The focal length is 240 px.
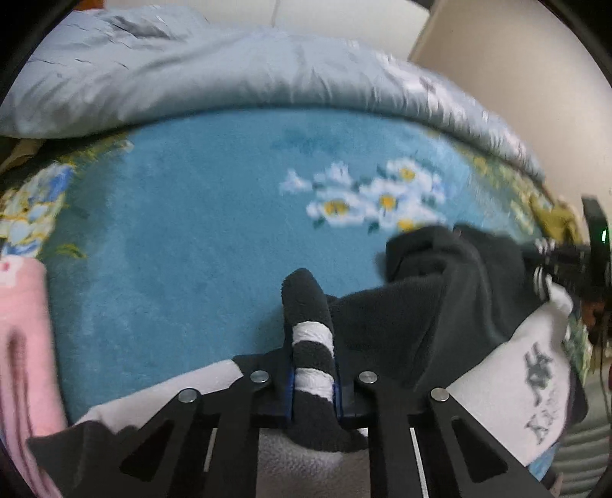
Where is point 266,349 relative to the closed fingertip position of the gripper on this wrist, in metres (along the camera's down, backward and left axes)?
(0.015, -0.011, 0.027)

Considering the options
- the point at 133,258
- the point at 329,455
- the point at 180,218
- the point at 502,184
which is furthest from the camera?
the point at 502,184

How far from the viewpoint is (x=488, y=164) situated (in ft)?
1.308

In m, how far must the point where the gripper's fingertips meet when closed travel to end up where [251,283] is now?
0.055

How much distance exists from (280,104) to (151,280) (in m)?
0.293

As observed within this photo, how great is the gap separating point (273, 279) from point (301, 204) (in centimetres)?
7.7

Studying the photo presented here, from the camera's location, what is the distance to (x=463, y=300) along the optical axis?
0.467 ft

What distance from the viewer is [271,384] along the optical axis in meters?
0.072

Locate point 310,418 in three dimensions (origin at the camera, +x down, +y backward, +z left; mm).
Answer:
(47, -65, 0)

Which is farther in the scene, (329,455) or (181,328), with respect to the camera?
(181,328)

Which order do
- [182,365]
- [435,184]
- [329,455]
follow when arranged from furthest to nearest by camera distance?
[435,184] > [182,365] > [329,455]

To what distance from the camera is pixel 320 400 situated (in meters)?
0.069

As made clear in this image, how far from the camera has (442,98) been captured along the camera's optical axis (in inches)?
13.48

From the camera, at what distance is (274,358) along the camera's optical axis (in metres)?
0.086

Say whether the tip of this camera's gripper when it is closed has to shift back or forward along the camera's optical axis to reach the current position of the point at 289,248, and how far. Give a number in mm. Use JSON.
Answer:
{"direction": "forward", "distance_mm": 49}

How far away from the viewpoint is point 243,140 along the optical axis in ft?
0.758

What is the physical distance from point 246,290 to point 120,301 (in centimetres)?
9.7

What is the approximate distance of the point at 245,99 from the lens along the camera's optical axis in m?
0.257

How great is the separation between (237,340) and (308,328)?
0.068 metres

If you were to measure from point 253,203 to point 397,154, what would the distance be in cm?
22.2

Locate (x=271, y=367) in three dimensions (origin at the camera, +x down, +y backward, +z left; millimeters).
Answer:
(36, -82, 14)

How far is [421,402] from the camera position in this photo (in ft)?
0.202

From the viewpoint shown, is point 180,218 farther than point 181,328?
Yes

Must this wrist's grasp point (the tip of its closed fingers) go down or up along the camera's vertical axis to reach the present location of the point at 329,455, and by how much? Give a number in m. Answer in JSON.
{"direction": "down", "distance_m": 0.026}

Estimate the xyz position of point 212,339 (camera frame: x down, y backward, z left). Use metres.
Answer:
(0.043, -0.135, 0.061)

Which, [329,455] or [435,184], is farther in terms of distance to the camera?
[435,184]

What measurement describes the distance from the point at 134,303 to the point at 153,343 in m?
0.033
